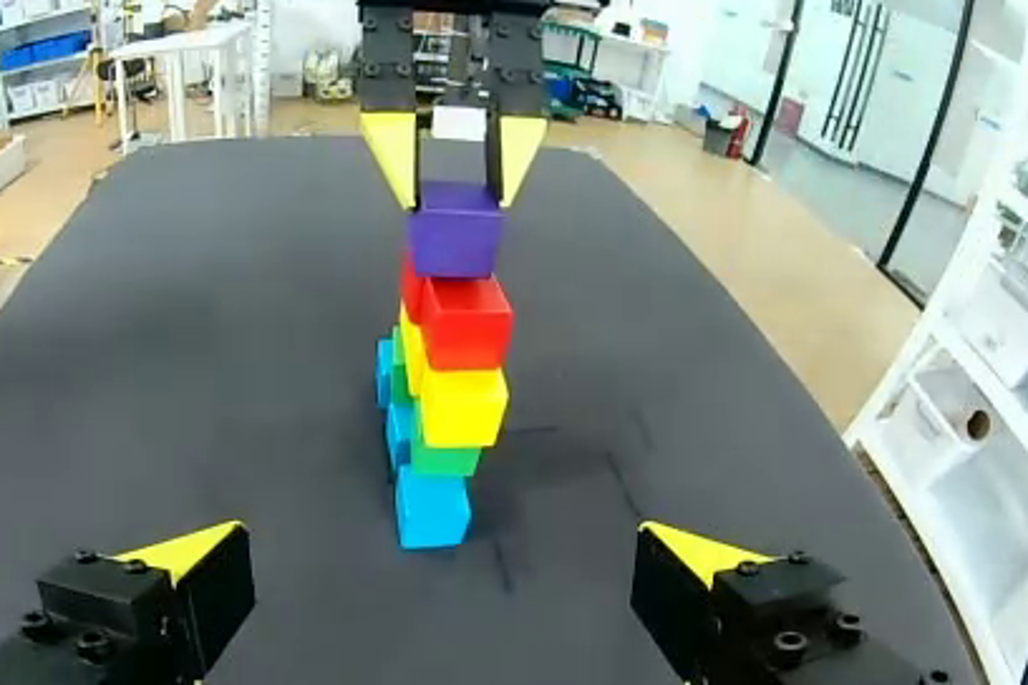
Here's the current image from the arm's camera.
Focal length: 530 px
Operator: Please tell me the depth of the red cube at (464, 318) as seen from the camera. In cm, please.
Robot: The depth is 20.0 cm.
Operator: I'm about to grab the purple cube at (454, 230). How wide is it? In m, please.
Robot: I'd estimate 0.033 m.
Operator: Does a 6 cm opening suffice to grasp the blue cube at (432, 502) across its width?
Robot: Yep.
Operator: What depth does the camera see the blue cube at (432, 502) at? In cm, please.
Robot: Somewhere near 23.6 cm.
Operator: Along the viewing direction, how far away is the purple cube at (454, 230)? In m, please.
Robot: About 0.193 m.
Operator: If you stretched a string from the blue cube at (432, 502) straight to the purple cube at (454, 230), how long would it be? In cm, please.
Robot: Roughly 12.2 cm in a straight line.
